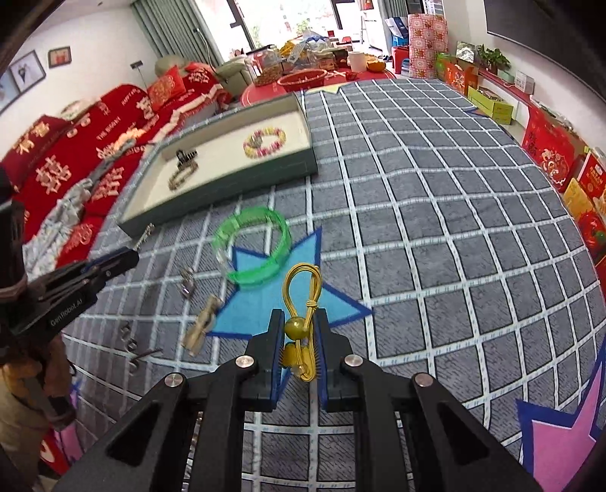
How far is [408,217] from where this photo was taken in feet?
0.597

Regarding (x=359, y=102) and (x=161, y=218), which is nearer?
(x=161, y=218)

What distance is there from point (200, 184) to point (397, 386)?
0.825ft

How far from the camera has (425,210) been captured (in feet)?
0.593

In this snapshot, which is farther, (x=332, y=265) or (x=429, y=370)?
(x=332, y=265)

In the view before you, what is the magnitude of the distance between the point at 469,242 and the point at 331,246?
0.119 metres

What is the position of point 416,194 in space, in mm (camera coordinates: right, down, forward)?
(112, -60, 192)

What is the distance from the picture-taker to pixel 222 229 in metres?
0.219

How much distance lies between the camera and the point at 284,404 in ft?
0.437

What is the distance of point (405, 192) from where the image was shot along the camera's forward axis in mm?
196

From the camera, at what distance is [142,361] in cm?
17.6

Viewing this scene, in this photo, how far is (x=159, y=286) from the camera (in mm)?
218

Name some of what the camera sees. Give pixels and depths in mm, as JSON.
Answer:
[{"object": "checked grey cloth", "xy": [436, 227], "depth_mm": 170}]

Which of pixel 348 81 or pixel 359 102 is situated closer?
pixel 359 102

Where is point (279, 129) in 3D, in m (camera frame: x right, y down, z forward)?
(-0.025, -0.188, 0.302)

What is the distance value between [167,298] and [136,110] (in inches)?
86.02

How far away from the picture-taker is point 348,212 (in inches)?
7.94

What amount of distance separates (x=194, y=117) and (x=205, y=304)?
1.762m
